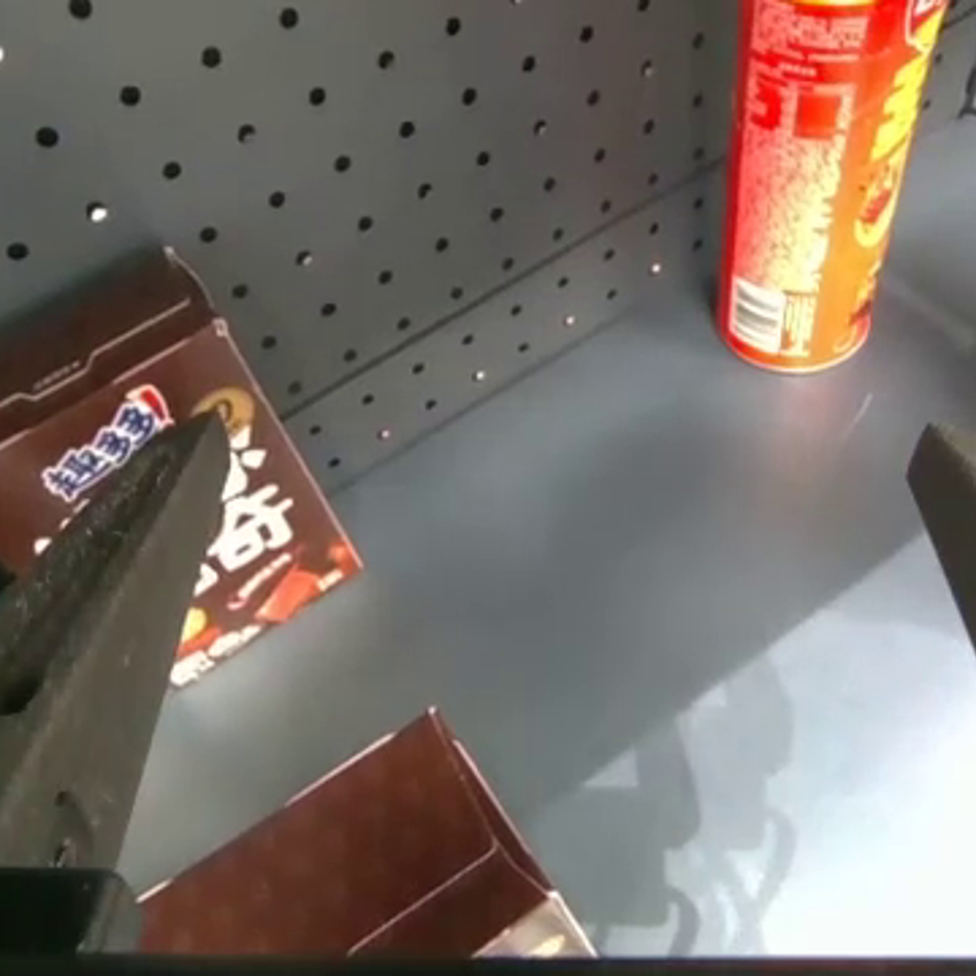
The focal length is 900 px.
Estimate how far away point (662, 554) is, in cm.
34.7
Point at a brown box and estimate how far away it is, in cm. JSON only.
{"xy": [39, 410], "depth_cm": 23.8}
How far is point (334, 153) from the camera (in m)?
0.29
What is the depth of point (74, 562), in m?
0.09
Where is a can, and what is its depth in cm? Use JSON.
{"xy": [833, 52], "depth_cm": 27.1}
